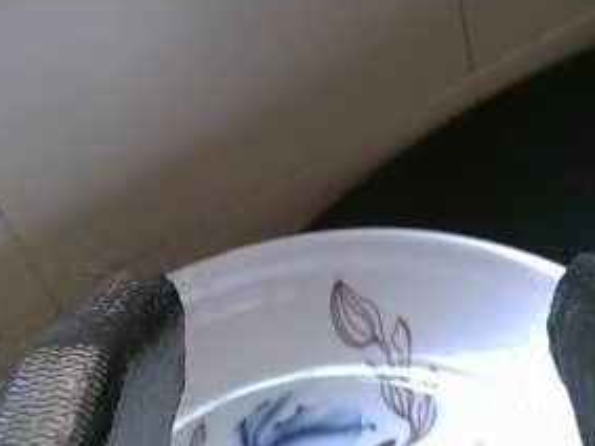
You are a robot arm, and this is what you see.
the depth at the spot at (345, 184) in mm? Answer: The spot at (345, 184) lies at roughly 359 millimetres from the camera.
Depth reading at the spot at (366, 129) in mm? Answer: The z-distance from the camera to the spot at (366, 129) is 351 millimetres.
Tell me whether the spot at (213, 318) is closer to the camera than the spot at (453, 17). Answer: Yes.
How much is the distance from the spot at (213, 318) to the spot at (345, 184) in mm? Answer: The vector from the spot at (213, 318) to the spot at (345, 184) has a length of 111 millimetres.
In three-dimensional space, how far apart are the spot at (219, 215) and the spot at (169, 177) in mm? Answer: Measured in 3D, the distance from the spot at (219, 215) to the spot at (169, 177) is 29 millimetres.
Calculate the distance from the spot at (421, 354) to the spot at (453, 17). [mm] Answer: From the spot at (421, 354) to the spot at (453, 17) it is 162 millimetres.
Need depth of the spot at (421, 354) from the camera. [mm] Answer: Measured from the camera, the spot at (421, 354) is 239 millimetres away.
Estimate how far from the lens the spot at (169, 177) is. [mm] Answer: In this image, the depth of the spot at (169, 177) is roughly 319 millimetres.
